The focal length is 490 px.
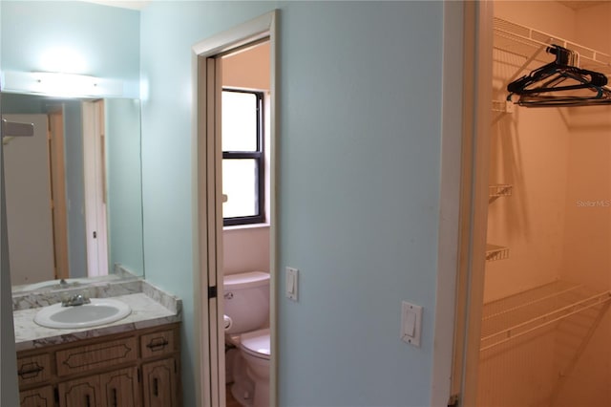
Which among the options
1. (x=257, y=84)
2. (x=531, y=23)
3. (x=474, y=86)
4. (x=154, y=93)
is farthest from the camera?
(x=257, y=84)

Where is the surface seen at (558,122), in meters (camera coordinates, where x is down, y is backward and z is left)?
(-0.40, -2.47, -1.27)

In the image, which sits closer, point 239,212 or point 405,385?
point 405,385

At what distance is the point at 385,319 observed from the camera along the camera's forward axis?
137 cm

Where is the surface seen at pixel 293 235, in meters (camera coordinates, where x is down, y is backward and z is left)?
(0.11, -1.71, 0.04)

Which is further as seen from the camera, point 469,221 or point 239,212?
point 239,212

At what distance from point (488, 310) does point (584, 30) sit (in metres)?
1.51

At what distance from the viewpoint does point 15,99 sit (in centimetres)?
249

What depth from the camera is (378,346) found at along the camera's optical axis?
139 cm

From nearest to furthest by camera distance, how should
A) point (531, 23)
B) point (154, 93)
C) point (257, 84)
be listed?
point (531, 23), point (154, 93), point (257, 84)

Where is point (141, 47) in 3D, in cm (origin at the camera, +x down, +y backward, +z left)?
(-89, -282, 94)

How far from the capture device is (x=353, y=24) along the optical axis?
1.42 m

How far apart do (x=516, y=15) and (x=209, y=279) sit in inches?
71.7

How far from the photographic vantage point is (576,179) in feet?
8.32

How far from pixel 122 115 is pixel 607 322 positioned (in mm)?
2802

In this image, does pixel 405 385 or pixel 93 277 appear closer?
pixel 405 385

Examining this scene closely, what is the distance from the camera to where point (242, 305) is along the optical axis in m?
3.22

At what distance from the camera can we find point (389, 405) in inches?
54.0

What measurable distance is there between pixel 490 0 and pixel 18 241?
242 cm

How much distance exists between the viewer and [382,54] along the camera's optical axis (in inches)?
52.6

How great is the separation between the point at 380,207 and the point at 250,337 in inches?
77.7

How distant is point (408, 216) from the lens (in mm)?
1293

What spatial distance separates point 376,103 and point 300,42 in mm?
424
